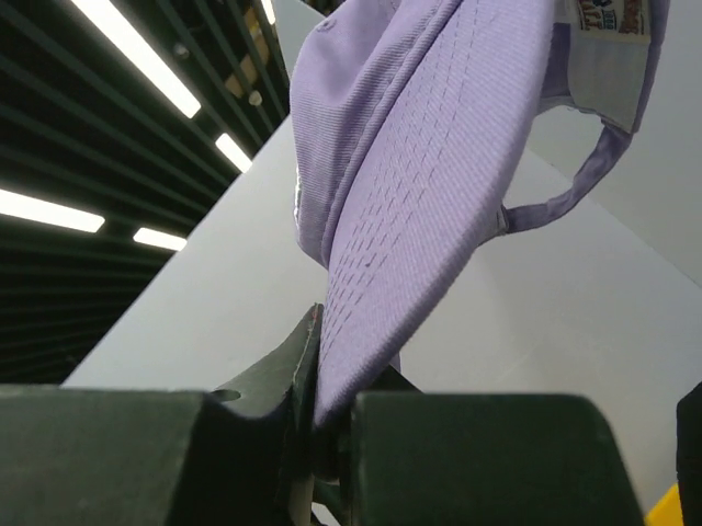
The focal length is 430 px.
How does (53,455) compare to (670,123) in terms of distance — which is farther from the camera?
(670,123)

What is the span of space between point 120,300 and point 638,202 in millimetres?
3625

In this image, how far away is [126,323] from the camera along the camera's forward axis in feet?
2.63

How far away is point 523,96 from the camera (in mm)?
74

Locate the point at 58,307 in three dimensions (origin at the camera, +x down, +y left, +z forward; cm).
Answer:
(25.3, 195.3, 283.5)

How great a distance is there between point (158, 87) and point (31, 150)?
676mm

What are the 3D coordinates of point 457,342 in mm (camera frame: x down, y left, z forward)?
(133, -195, 785)

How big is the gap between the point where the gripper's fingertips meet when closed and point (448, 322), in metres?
0.67

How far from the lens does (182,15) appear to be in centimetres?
208.7

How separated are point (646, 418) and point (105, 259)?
3.09 meters

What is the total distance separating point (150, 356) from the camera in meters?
0.79

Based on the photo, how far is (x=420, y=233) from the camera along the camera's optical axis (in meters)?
0.09

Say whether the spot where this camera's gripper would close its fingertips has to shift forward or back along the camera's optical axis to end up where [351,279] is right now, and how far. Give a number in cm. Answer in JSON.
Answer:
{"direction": "back", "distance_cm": 4.2}

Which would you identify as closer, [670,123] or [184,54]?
[670,123]

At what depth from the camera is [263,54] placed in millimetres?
2841

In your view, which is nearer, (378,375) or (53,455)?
(53,455)

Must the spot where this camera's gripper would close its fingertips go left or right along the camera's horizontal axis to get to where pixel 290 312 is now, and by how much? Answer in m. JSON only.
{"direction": "left", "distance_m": 0.103}

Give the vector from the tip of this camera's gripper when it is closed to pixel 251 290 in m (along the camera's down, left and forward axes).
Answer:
(0.022, 0.175, 0.633)

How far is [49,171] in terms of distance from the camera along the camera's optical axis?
2000mm

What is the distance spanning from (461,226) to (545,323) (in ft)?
2.58

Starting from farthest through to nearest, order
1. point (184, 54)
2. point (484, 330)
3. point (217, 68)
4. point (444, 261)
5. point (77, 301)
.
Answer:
1. point (77, 301)
2. point (217, 68)
3. point (184, 54)
4. point (484, 330)
5. point (444, 261)

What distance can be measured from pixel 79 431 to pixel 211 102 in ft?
9.87

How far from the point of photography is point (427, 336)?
0.79 meters

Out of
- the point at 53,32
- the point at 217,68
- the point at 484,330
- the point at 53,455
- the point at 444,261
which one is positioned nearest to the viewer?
the point at 53,455

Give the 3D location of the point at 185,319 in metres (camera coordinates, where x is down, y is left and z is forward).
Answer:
(0.092, 0.306, 0.792)

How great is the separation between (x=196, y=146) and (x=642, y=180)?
2769 mm

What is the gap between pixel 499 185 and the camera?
74mm
